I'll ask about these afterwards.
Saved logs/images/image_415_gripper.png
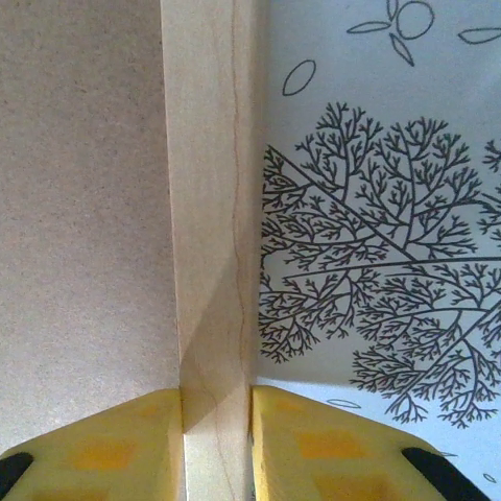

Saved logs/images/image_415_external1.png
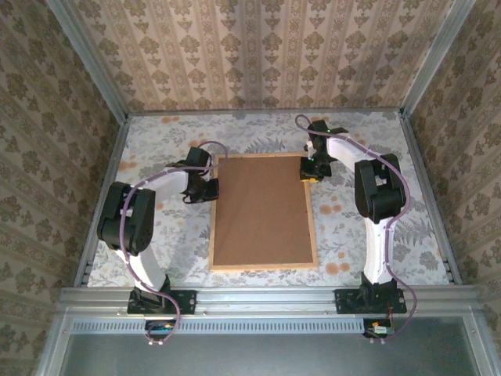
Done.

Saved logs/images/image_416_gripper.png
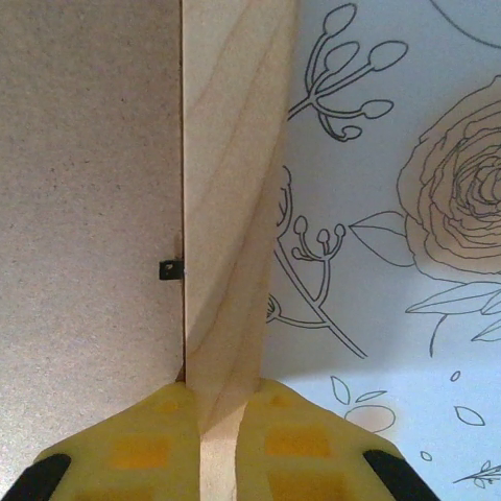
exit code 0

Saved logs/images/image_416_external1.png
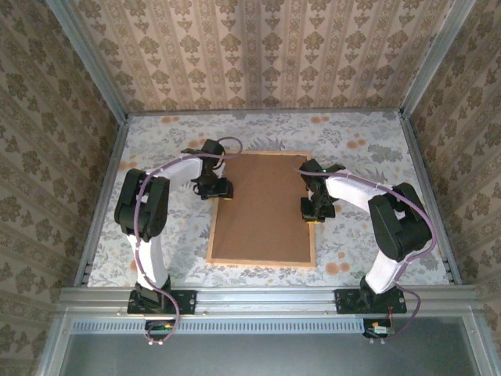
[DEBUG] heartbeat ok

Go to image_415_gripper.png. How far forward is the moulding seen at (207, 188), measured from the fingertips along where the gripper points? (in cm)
0.9 cm

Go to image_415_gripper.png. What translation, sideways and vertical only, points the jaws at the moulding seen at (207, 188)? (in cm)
0.2 cm left; 4.9 cm up

